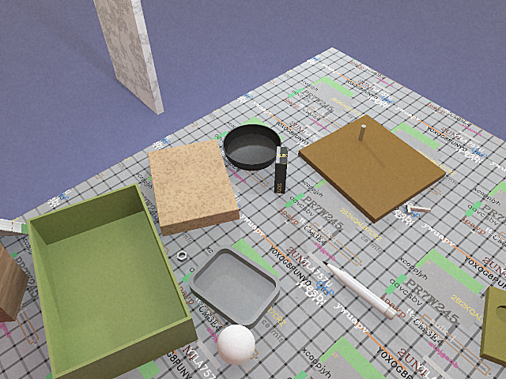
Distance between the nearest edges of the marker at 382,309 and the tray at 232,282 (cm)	6.7
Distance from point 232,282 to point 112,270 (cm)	15.9
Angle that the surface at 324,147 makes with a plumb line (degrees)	90
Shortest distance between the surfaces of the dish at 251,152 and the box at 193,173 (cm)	0.7
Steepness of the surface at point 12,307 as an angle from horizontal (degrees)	90
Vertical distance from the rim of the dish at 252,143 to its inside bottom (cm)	1.8
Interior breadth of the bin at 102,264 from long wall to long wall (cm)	13.7
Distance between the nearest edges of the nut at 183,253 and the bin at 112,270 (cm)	1.4
